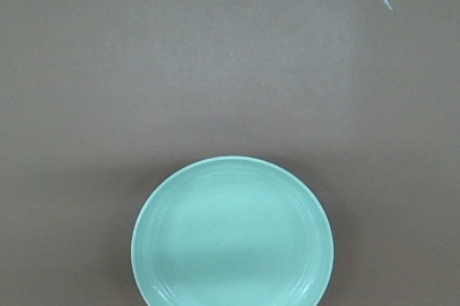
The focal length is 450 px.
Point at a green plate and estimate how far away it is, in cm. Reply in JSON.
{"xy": [233, 238], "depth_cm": 45.7}
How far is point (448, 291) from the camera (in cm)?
47.3
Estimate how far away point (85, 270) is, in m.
0.472
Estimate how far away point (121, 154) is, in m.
0.441
